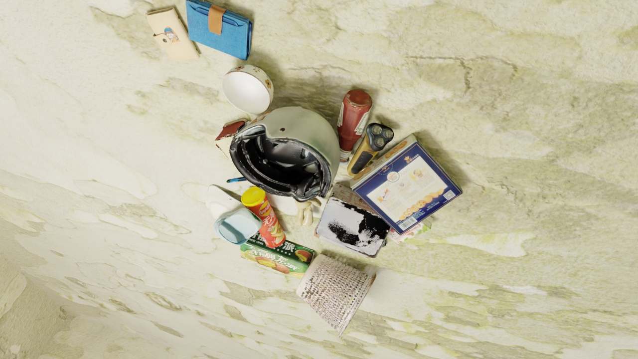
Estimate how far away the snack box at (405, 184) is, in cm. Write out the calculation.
Edges: (373, 209), (436, 162)
Physical size ≈ 17.9 cm
Apparent size = √((436 − 373)² + (209 − 162)²) = 79 px
Focal length ≈ 460 px
Depth = focal length × physical size ÷ apparent size = 460 × 17.9 ÷ 79 = 104.2 cm
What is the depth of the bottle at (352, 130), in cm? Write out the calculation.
Edges: (360, 89), (342, 162)
Physical size ≈ 16.5 cm
Apparent size = √((360 − 342)² + (162 − 89)²) = 75 px
Depth = focal length × physical size ÷ apparent size = 460 × 16.5 ÷ 75 = 101.2 cm
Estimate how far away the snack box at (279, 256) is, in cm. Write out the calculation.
Edges: (241, 244), (306, 269)
Physical size ≈ 23.1 cm
Apparent size = √((306 − 241)² + (269 − 244)²) = 70 px
Depth = focal length × physical size ÷ apparent size = 460 × 23.1 ÷ 70 = 151.8 cm
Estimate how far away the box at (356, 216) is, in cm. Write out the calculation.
Edges: (324, 208), (387, 235)
Physical size ≈ 18.4 cm
Apparent size = √((387 − 324)² + (235 − 208)²) = 69 px
Depth = focal length × physical size ÷ apparent size = 460 × 18.4 ÷ 69 = 122.7 cm
